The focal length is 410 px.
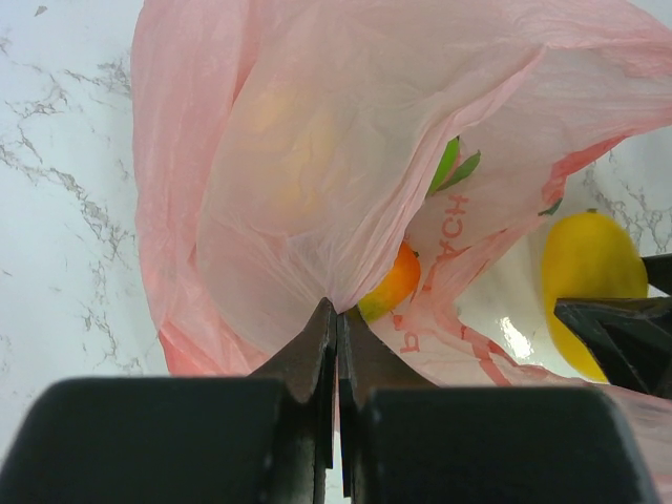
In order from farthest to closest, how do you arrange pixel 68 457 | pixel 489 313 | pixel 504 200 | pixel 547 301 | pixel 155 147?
pixel 489 313, pixel 504 200, pixel 547 301, pixel 155 147, pixel 68 457

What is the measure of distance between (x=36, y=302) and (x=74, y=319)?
0.037 metres

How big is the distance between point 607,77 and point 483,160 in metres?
0.092

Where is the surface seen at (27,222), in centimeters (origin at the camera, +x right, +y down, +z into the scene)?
(-27.0, -2.7, 35.0)

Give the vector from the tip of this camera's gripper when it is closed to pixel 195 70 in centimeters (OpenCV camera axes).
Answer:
(-8.1, -12.1, 8.0)

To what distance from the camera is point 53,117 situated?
34.4 cm

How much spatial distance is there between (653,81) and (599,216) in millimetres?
93

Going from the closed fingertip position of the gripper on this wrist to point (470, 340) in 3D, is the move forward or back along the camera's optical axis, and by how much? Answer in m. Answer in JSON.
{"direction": "forward", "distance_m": 0.126}

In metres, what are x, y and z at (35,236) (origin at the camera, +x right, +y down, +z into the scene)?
(-0.264, -0.015, 0.350)

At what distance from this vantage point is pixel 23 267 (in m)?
0.352

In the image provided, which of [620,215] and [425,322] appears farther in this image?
[620,215]

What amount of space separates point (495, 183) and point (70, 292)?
0.361 m

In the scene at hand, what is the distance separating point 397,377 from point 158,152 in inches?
9.17

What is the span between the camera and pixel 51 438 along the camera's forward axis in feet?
0.102

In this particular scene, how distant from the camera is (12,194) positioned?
349 mm

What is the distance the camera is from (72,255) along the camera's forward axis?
1.144 feet

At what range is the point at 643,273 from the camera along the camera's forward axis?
0.836ft

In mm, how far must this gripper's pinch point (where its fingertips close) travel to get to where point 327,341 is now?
48

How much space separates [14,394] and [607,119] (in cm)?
52.3

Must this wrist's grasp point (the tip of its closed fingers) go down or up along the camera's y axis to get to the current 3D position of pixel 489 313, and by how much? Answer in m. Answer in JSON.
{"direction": "down", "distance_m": 0.029}

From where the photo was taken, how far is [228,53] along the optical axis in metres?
0.223

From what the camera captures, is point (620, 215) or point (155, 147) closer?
point (155, 147)

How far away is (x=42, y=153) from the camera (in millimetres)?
346

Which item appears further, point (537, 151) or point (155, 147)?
point (537, 151)

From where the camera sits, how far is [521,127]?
29.9cm

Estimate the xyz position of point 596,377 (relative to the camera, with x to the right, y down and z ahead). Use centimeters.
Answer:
(16.4, 8.0, 26.3)

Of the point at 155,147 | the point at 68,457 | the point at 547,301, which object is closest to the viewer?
the point at 68,457
